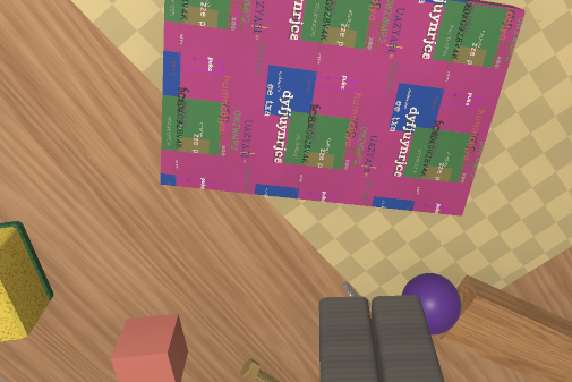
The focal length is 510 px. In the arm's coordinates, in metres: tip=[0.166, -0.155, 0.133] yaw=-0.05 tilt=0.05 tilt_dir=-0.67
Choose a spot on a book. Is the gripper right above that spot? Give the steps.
Book: at (326, 85)
Where the gripper would land: (322, 91)
Gap right in the picture ≈ 0.003 m
Gap up in the picture ≈ 0.003 m
Picture right, in the arm's axes = (cos(yaw), sin(yaw)) = (cos(-0.05), sin(-0.05)) = (0.999, -0.050)
Picture up, in the arm's axes = (-sin(yaw), cos(yaw)) = (0.050, 0.999)
Move = gap right × picture right + gap up × picture up = 0.003 × (0.999, -0.050) + 0.003 × (0.050, 0.999) = (0.003, 0.003) m
New position = tip + move = (0.166, -0.155) + (0.003, 0.003) = (0.169, -0.152) m
Distance to move = √(0.003² + 0.003²) = 0.004 m
Lined up (within 0.02 m)? 0.004 < 0.02, so yes
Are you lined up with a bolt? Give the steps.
Bolt: at (262, 376)
Where the gripper would land: (322, 91)
Gap right in the picture ≈ -0.046 m
Gap up in the picture ≈ -0.220 m
Picture right, in the arm's axes = (cos(yaw), sin(yaw)) = (cos(-0.05), sin(-0.05)) = (0.999, -0.050)
Picture up, in the arm's axes = (-sin(yaw), cos(yaw)) = (0.050, 0.999)
Move = gap right × picture right + gap up × picture up = -0.046 × (0.999, -0.050) + (-0.220) × (0.050, 0.999) = (-0.057, -0.217) m
New position = tip + move = (0.166, -0.155) + (-0.057, -0.217) = (0.109, -0.372) m
Distance to move = √((-0.057)² + (-0.217)²) = 0.224 m
Lined up (within 0.02 m)? 0.224 ≥ 0.02, so no
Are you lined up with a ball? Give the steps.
Ball: at (436, 300)
Where the gripper would land: (322, 91)
Gap right in the picture ≈ 0.070 m
Gap up in the picture ≈ -0.135 m
Picture right, in the arm's axes = (cos(yaw), sin(yaw)) = (cos(-0.05), sin(-0.05)) = (0.999, -0.050)
Picture up, in the arm's axes = (-sin(yaw), cos(yaw)) = (0.050, 0.999)
Move = gap right × picture right + gap up × picture up = 0.070 × (0.999, -0.050) + (-0.135) × (0.050, 0.999) = (0.063, -0.138) m
New position = tip + move = (0.166, -0.155) + (0.063, -0.138) = (0.229, -0.293) m
Distance to move = √(0.063² + (-0.138)²) = 0.152 m
Lined up (within 0.02 m)? 0.152 ≥ 0.02, so no
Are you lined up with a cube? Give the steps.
Cube: at (150, 356)
Where the gripper would land: (322, 91)
Gap right in the picture ≈ -0.113 m
Gap up in the picture ≈ -0.166 m
Picture right, in the arm's axes = (cos(yaw), sin(yaw)) = (cos(-0.05), sin(-0.05)) = (0.999, -0.050)
Picture up, in the arm's axes = (-sin(yaw), cos(yaw)) = (0.050, 0.999)
Move = gap right × picture right + gap up × picture up = -0.113 × (0.999, -0.050) + (-0.166) × (0.050, 0.999) = (-0.121, -0.160) m
New position = tip + move = (0.166, -0.155) + (-0.121, -0.160) = (0.045, -0.315) m
Distance to move = √((-0.121)² + (-0.160)²) = 0.201 m
Lined up (within 0.02 m)? 0.201 ≥ 0.02, so no
